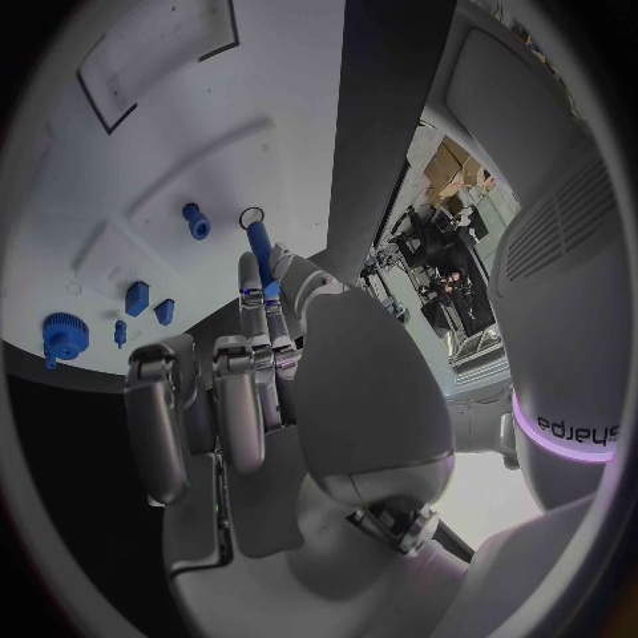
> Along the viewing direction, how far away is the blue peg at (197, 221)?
9.1 centimetres
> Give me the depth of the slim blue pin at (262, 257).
13.0 centimetres
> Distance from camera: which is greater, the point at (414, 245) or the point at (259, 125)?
the point at (414, 245)
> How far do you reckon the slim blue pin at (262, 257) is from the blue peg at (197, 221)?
5.2 centimetres
